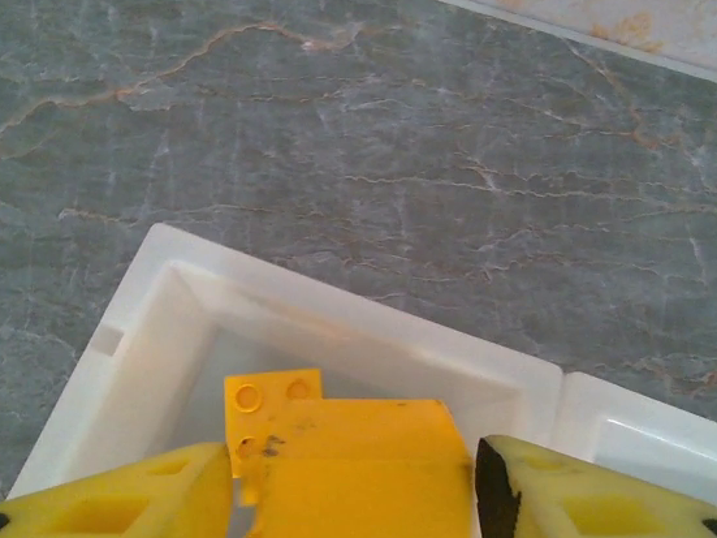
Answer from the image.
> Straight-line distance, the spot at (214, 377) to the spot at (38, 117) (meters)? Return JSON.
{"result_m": 0.153}
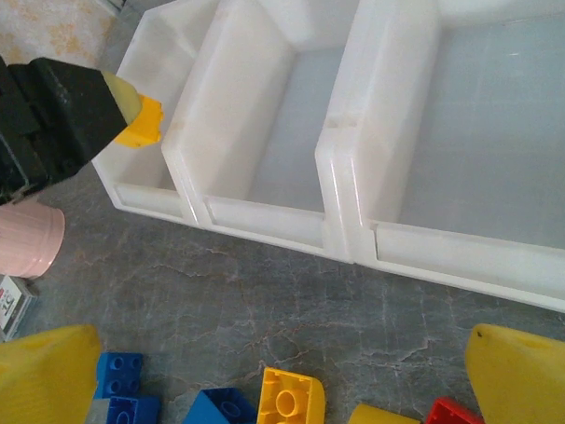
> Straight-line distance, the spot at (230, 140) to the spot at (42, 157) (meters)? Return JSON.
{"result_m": 0.120}
